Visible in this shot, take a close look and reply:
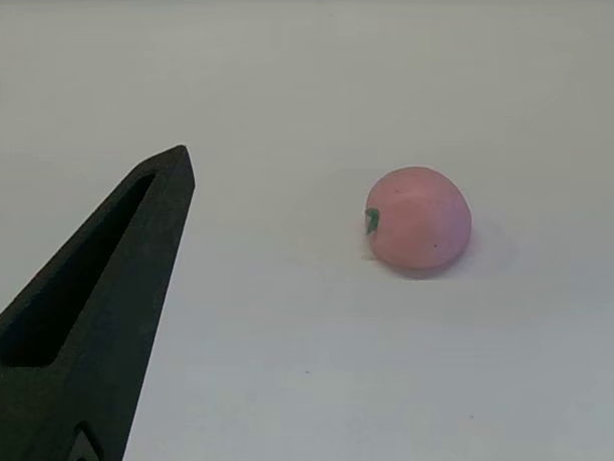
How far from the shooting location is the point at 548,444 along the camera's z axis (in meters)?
0.286

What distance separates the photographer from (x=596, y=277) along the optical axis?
0.355 meters

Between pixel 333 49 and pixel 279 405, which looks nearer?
pixel 279 405

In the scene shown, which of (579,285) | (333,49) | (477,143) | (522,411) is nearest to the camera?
(522,411)

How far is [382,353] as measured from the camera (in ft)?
1.096

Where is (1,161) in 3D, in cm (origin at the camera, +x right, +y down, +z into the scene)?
(-22.2, -5.2, 50.0)

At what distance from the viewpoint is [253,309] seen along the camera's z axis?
366 millimetres

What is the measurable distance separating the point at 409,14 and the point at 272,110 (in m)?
0.217

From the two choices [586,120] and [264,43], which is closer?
[586,120]

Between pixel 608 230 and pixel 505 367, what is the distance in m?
0.126

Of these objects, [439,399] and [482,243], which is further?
[482,243]

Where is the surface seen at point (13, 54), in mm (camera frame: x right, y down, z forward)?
(-276, -168, 639)

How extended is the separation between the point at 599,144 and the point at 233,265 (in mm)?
275

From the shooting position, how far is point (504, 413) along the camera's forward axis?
0.301 metres

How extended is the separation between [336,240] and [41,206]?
204 millimetres

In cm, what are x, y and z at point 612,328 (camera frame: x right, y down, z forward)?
(16.1, 5.2, 32.8)

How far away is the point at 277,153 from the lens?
47.7 cm

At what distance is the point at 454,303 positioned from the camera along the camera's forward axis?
13.91 inches

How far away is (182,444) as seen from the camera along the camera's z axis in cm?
31.1

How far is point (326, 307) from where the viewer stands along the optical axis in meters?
0.361

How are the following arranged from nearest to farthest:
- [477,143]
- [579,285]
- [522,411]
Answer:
[522,411]
[579,285]
[477,143]

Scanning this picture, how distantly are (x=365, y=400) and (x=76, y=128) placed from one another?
339mm

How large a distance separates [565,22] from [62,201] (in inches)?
18.91
